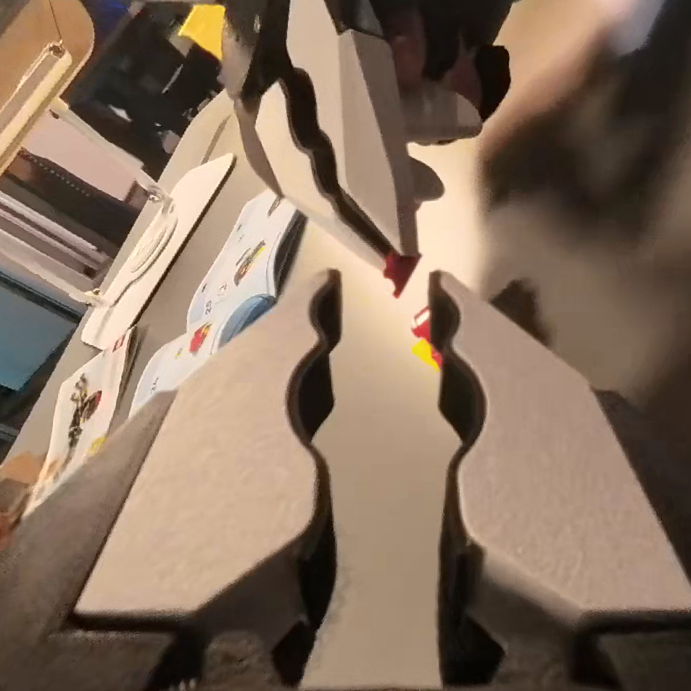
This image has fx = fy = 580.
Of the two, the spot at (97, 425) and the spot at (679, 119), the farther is the spot at (97, 425).
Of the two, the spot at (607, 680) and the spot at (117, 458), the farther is the spot at (117, 458).
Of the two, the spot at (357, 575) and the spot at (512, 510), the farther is the spot at (357, 575).
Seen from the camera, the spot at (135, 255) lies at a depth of 61.8 cm.
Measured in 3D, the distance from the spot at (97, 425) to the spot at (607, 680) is 44.5 cm.
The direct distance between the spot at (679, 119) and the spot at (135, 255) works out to 54.2 cm.
